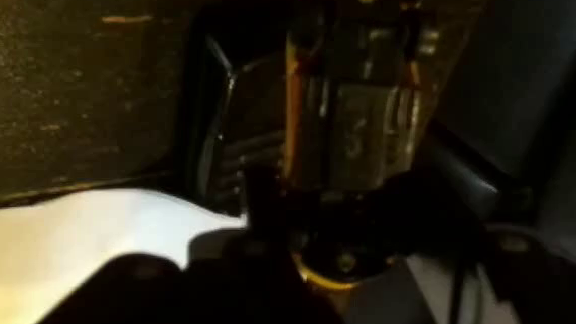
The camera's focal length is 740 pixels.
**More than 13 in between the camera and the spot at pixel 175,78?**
no

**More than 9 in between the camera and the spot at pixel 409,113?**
no

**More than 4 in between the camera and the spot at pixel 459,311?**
yes

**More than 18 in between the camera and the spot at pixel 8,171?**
no

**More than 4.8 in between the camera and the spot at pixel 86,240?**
yes

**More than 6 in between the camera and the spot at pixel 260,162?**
yes

